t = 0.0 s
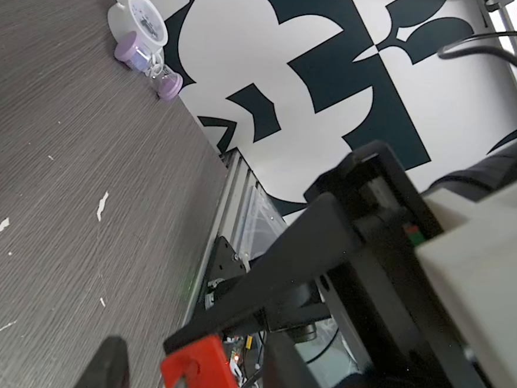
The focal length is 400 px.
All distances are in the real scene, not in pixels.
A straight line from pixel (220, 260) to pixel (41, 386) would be 29 cm long.
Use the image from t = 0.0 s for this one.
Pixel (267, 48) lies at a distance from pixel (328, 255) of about 55 cm.
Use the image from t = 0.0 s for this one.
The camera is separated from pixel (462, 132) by 69 cm.
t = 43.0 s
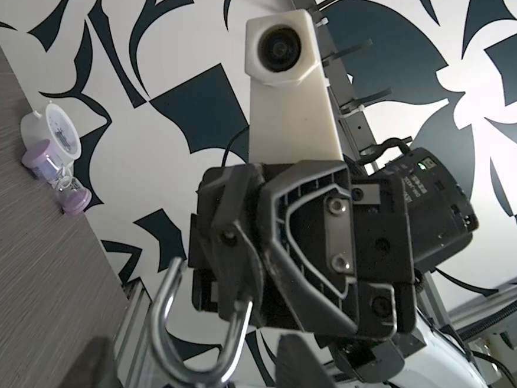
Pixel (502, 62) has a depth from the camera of 67 cm.
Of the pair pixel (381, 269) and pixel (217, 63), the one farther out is pixel (217, 63).
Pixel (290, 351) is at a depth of 9 cm.
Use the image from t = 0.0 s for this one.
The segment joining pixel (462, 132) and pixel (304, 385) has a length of 69 cm.
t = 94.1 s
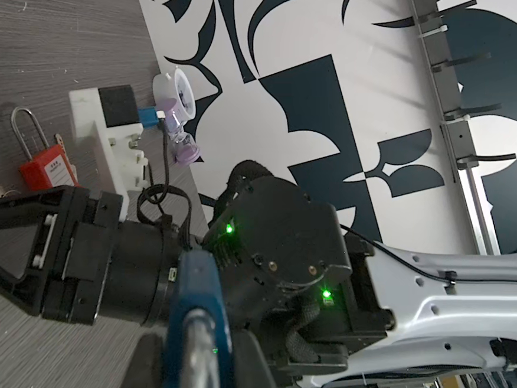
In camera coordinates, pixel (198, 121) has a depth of 76 cm.
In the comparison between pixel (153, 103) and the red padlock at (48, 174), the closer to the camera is the red padlock at (48, 174).
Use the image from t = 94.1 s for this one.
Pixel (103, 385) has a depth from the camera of 37 cm.
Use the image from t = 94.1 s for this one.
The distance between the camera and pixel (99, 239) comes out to 21 cm.
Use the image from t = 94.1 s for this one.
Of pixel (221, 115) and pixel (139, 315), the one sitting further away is pixel (221, 115).
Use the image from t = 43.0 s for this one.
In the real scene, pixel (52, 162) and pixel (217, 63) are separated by 30 cm, point to point.
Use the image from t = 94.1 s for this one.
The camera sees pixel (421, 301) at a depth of 31 cm.
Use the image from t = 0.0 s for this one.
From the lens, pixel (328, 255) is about 14 cm away.
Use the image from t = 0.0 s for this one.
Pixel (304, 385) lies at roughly 8 cm from the camera.
